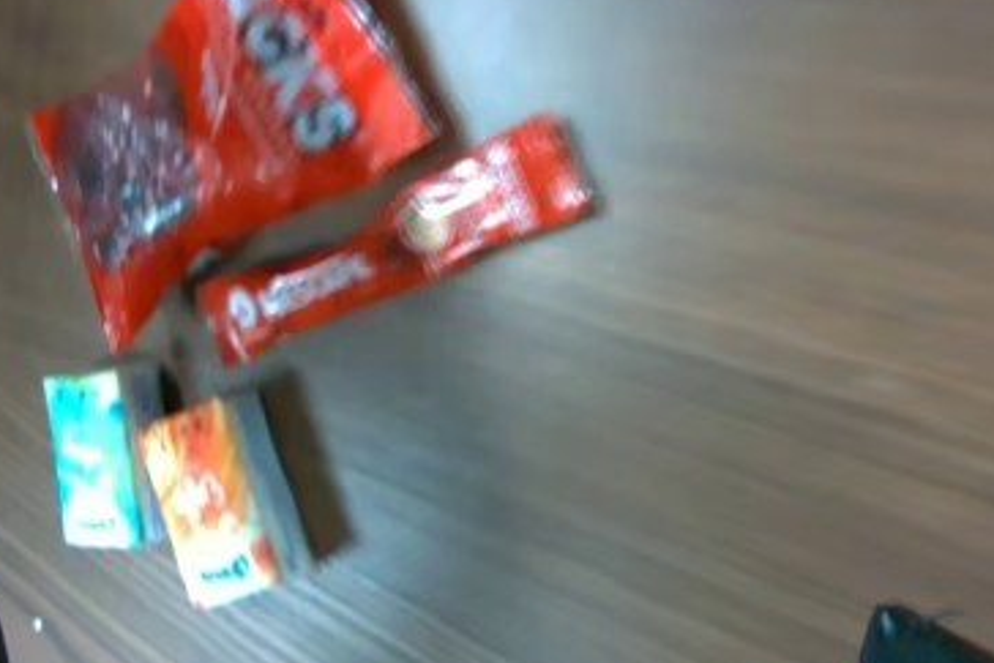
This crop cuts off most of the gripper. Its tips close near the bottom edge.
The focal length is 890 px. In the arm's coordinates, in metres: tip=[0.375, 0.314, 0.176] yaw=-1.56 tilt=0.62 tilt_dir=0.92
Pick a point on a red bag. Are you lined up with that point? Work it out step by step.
Red bag: at (260, 115)
Spot straight below the gripper: (750, 406)
Error right in the picture ≈ -0.154 m
Error up in the picture ≈ 0.091 m
Picture right, in the arm's axes = (cos(yaw), sin(yaw)) = (cos(-1.56), sin(-1.56)) = (0.011, -1.000)
Picture up, in the arm's axes = (-sin(yaw), cos(yaw)) = (1.000, 0.011)
Move = error right × picture right + error up × picture up = -0.154 × (0.011, -1.000) + 0.091 × (1.000, 0.011) = (0.089, 0.155) m
Target = tip + move = (0.375, 0.314) + (0.089, 0.155) = (0.464, 0.469) m
Distance to move = √(0.089² + 0.155²) = 0.179 m
Lined up (within 0.02 m)? 0.179 ≥ 0.02, so no
